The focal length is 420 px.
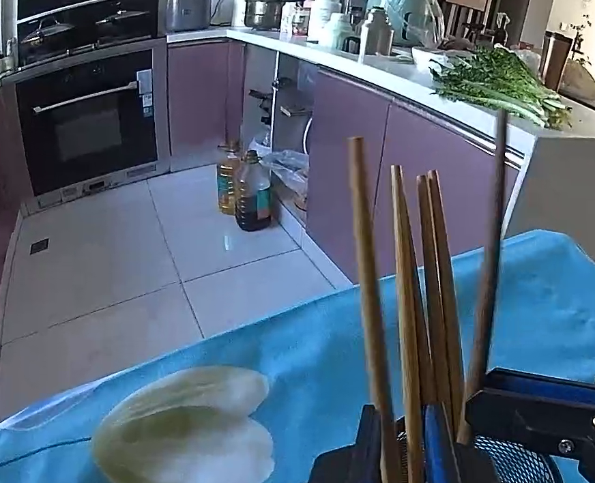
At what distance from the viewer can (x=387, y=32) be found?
122.4 centimetres

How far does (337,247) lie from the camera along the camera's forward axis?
4.675 ft

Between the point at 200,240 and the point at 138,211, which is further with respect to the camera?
the point at 138,211

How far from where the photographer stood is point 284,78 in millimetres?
1622

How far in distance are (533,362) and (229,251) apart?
1.50m

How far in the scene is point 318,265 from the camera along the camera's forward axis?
1.64 metres

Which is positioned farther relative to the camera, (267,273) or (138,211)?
(138,211)

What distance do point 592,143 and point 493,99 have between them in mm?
225

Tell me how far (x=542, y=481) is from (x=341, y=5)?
5.921 ft

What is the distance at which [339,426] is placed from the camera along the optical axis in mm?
263

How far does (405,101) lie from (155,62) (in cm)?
157.4

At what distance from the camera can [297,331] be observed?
12.79 inches

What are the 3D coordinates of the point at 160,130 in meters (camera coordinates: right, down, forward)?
(-0.773, -0.619, 2.192)

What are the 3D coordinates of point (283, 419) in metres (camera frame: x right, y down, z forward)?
(-0.013, 0.119, 0.268)

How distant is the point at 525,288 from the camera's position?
1.254 feet

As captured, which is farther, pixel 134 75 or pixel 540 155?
pixel 134 75

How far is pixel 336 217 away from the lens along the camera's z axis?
1.39 meters
